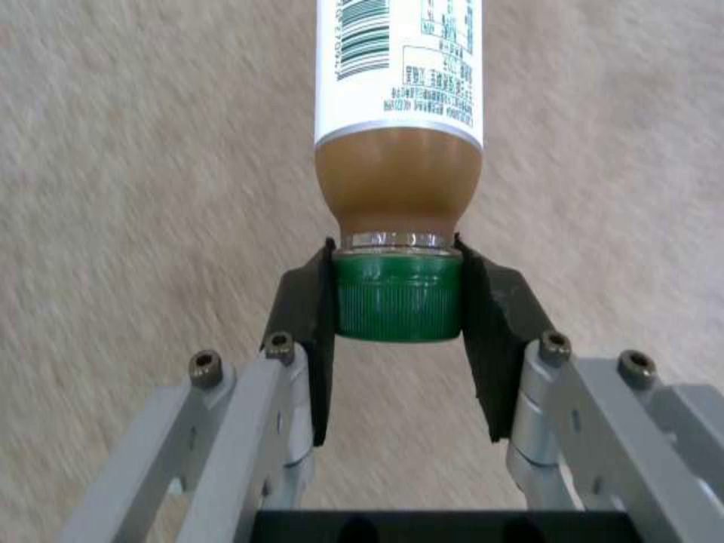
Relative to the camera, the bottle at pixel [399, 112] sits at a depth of 103 mm.
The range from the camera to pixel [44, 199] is 202 mm.
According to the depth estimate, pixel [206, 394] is 83 mm from the camera.
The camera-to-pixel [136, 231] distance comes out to 202 mm.
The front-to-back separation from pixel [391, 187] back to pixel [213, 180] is 98 mm.
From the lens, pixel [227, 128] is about 209 mm away.
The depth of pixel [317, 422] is 97 mm.
